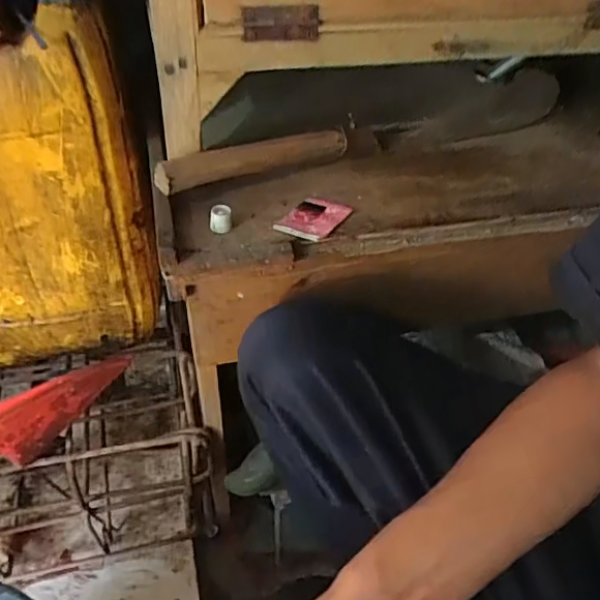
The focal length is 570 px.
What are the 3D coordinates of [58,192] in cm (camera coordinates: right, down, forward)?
(-21.7, -9.6, 51.6)

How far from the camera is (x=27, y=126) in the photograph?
18.61 inches

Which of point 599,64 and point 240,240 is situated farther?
point 599,64

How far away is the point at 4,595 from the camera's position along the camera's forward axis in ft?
1.46

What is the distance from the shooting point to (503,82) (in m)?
0.73

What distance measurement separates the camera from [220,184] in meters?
0.49

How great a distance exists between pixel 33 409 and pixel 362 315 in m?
0.33

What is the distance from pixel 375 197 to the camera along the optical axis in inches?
20.56

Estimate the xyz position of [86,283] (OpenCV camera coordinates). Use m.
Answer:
(-0.220, -0.017, 0.593)

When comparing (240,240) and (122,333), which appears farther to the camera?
(122,333)

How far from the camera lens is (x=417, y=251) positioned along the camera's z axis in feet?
1.62

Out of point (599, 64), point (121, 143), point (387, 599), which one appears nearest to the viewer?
point (387, 599)

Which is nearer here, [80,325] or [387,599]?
[387,599]

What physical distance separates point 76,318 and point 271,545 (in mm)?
386

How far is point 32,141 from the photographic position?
481 mm

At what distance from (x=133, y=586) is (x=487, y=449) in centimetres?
51.6

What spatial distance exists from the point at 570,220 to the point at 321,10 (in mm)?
283

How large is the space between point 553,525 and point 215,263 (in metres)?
0.29

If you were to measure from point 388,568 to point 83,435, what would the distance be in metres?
0.64

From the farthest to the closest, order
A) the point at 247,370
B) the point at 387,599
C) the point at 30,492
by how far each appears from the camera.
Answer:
the point at 30,492, the point at 247,370, the point at 387,599

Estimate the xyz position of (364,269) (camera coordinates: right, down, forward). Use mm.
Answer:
(55, -26, 488)

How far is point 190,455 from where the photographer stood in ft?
2.03

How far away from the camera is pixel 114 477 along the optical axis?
792 mm
